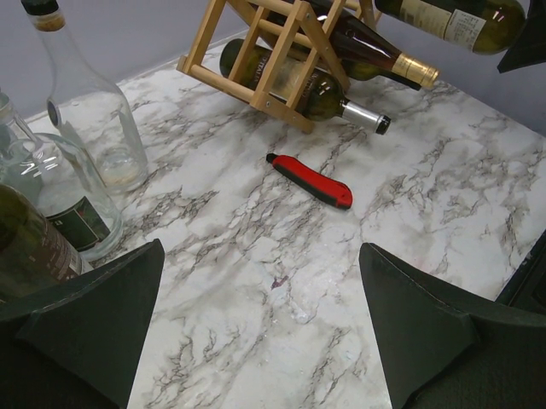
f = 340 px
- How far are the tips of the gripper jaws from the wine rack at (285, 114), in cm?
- 34.1 centimeters
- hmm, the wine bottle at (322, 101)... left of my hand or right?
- right
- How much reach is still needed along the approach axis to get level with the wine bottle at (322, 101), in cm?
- 36.7 centimeters
